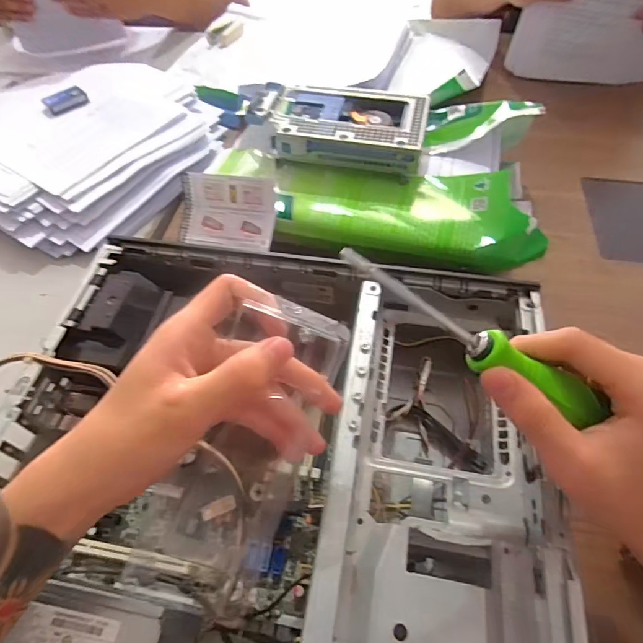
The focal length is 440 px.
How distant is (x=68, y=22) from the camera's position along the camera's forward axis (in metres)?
0.810

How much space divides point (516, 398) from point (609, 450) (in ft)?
0.153

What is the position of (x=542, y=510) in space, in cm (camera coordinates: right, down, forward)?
(13.0, 11.1, 26.1)

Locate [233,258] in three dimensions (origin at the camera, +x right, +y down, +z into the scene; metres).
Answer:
(-0.076, -0.055, 0.383)

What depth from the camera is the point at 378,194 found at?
482mm

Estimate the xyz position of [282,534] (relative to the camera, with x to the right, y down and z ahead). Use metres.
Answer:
(-0.029, 0.157, 0.328)

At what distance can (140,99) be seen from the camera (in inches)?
24.77

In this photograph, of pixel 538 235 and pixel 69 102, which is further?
pixel 69 102

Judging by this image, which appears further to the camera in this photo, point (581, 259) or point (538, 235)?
point (581, 259)

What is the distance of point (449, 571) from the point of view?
29.3 cm

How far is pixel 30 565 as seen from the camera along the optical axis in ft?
0.651

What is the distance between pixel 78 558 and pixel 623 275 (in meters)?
0.589

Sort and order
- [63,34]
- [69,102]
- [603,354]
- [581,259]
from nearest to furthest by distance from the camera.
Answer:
[603,354] → [581,259] → [69,102] → [63,34]

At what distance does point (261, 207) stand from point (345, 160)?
0.106 m

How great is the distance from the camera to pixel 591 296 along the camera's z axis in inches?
20.08

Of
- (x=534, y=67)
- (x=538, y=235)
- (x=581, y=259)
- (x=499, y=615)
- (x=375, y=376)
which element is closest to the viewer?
(x=499, y=615)

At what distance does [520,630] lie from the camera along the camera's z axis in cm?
25.1

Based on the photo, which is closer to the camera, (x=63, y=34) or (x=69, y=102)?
(x=69, y=102)

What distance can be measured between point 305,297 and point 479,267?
181 millimetres

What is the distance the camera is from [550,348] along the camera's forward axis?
8.97 inches

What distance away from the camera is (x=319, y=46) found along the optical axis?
854 millimetres

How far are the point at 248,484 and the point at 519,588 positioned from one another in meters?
0.198

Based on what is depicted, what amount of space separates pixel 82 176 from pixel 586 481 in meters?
0.572
